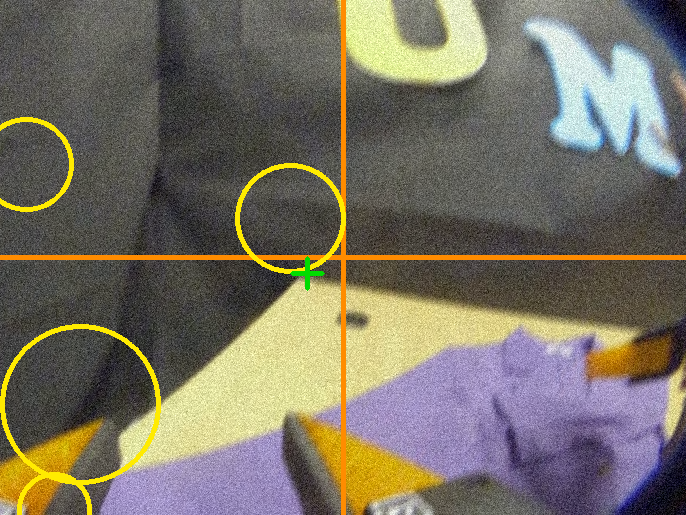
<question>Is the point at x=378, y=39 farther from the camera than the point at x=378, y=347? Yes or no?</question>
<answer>yes</answer>
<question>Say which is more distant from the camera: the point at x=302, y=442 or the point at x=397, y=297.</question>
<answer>point at x=397, y=297</answer>
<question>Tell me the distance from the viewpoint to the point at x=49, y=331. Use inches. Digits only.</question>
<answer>23.2</answer>
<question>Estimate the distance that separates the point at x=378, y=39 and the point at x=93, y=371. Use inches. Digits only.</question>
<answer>46.1</answer>
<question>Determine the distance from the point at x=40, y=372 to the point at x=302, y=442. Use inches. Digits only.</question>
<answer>32.4</answer>
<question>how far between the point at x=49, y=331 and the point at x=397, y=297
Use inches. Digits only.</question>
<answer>31.4</answer>
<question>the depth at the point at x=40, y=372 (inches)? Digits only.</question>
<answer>22.1</answer>
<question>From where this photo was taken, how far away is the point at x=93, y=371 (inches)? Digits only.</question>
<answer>28.4</answer>
